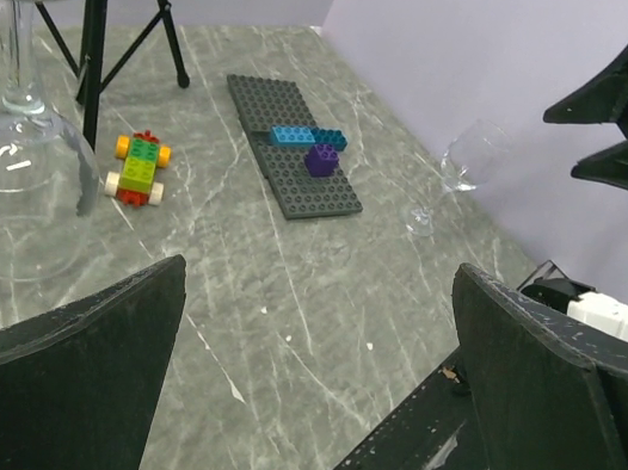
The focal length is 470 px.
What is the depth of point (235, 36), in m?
0.878
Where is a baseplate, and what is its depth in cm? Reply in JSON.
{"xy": [305, 196], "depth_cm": 66.1}
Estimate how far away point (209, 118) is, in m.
0.701
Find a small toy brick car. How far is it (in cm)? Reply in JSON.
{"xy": [135, 186], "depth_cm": 52.1}
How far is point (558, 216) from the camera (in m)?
0.842
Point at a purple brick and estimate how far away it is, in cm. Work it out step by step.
Pixel: (320, 160)
Edges: (321, 144), (321, 177)
Apparent size = 177 − 144 = 33 px
True size ≈ 4.7 cm
Depth = focal length × true size / apparent size = 470 × 4.7 / 33 = 66.9 cm
